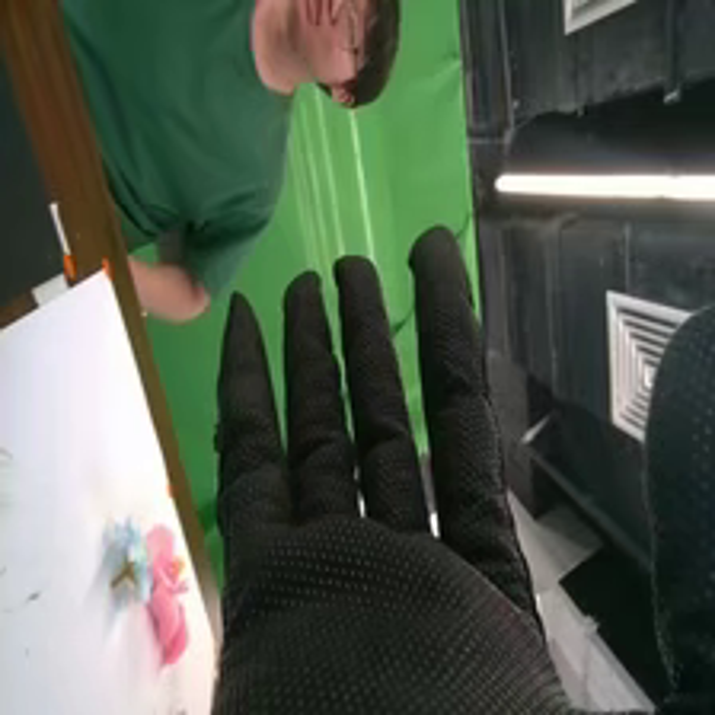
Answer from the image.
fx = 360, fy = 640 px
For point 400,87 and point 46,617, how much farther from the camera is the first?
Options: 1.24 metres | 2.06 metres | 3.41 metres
1.24 metres
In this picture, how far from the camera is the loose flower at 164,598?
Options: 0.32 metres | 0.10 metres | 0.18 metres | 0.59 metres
0.32 metres
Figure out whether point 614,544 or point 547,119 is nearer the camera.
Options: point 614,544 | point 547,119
point 547,119
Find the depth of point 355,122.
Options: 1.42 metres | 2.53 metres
1.42 metres
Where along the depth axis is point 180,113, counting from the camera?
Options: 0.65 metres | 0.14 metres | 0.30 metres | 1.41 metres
0.65 metres
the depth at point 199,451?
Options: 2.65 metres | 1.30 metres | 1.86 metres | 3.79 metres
1.30 metres
